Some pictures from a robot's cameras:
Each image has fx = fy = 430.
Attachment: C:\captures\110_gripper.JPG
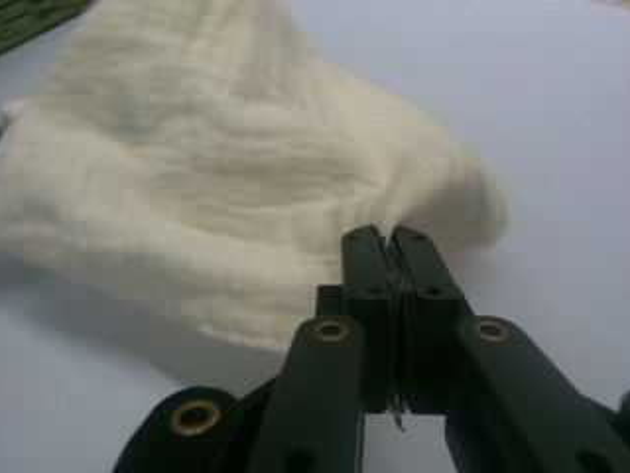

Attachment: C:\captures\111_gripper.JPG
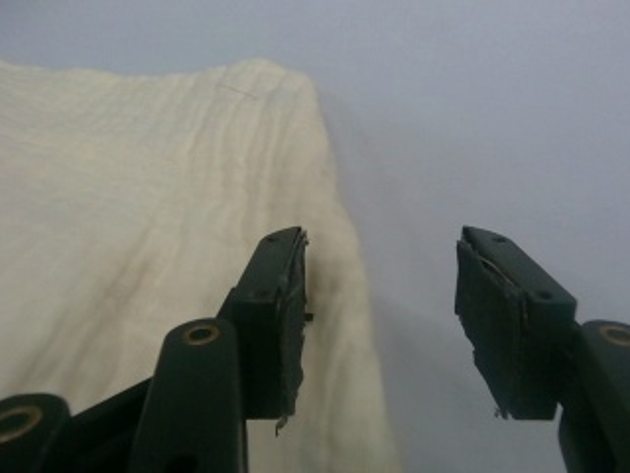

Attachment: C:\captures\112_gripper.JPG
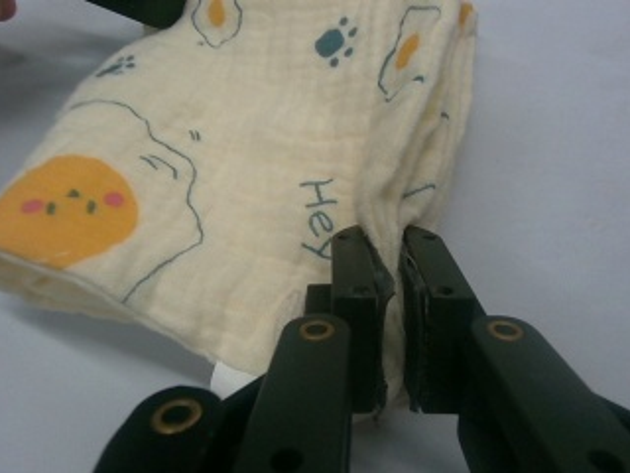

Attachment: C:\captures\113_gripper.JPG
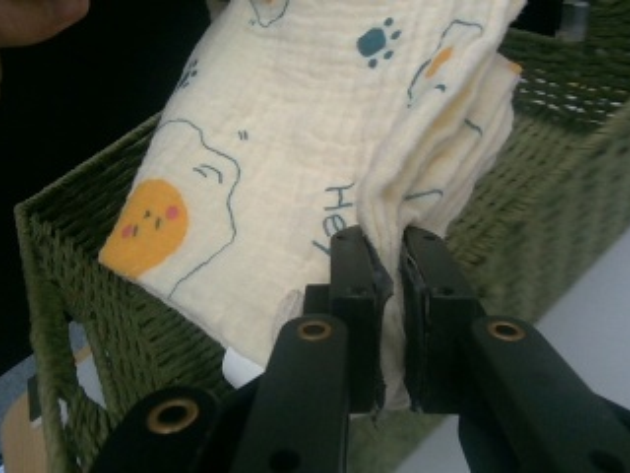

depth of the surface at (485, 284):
0.170 m.
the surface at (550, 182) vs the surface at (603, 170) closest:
The surface at (550, 182).
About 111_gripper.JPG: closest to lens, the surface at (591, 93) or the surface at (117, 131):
The surface at (591, 93).
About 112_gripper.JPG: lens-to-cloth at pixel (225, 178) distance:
0.137 m.
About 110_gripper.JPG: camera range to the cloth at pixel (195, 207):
0.141 m.
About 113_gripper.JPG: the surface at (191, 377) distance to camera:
0.296 m.
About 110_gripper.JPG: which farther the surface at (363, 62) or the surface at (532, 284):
The surface at (363, 62).
